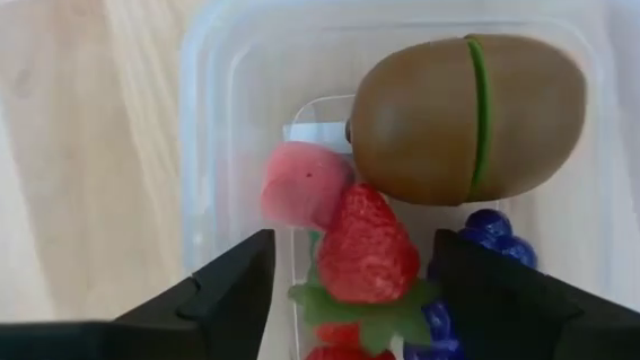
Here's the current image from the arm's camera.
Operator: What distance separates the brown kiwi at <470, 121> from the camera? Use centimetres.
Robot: 9.6 centimetres.
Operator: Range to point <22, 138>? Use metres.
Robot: 0.143 metres.
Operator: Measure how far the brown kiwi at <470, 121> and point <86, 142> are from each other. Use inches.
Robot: 5.5 inches.
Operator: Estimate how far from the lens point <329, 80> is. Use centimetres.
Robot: 14.0 centimetres.
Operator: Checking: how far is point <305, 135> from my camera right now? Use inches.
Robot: 5.5 inches.
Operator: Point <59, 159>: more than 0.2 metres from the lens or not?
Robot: No.
